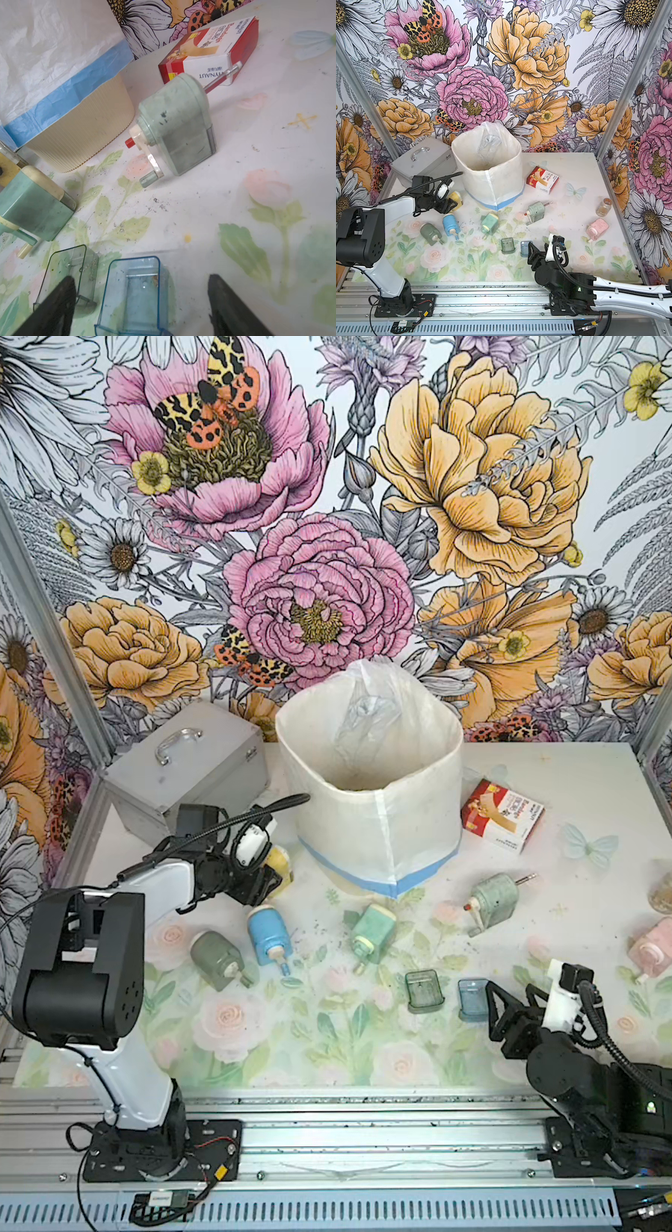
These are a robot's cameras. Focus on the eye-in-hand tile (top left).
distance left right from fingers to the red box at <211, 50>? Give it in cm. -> Right: 10.6 centimetres.
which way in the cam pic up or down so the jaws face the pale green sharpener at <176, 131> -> Up.
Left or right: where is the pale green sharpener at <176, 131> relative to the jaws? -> Right.
